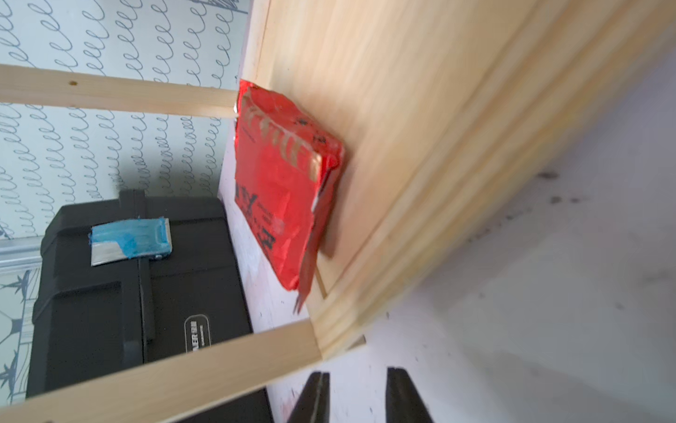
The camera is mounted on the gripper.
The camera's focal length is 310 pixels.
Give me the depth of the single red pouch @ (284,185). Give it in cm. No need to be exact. 11
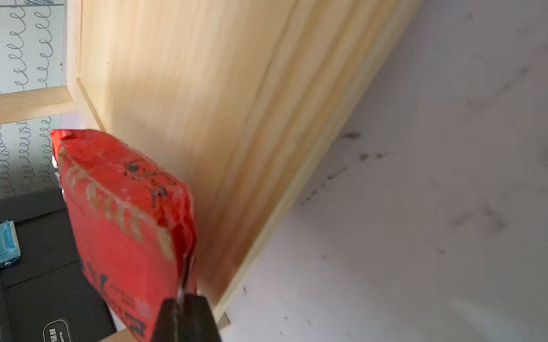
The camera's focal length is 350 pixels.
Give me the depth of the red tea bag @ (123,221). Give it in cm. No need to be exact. 10
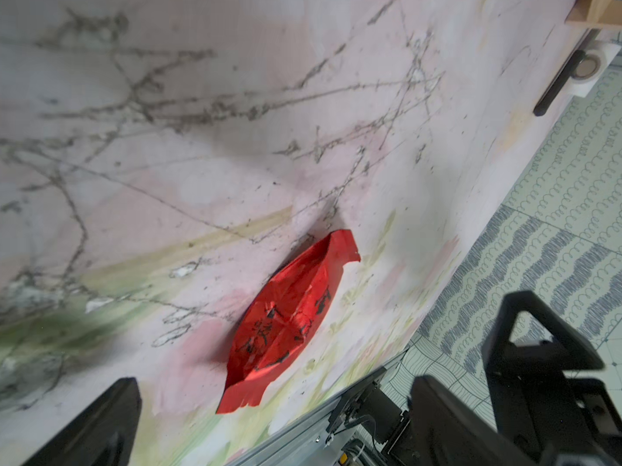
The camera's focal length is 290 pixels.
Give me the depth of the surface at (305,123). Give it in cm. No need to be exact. 11
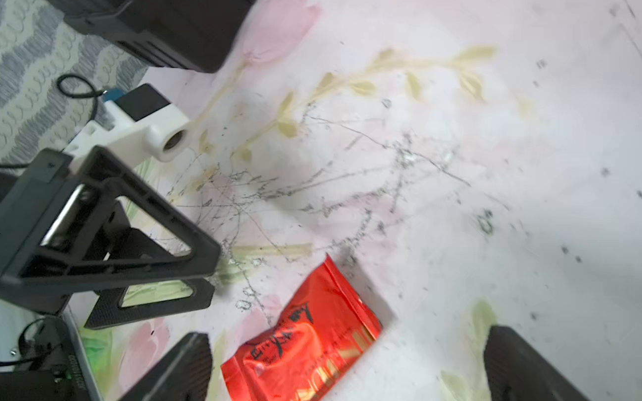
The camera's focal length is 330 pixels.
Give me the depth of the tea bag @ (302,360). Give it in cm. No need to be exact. 21
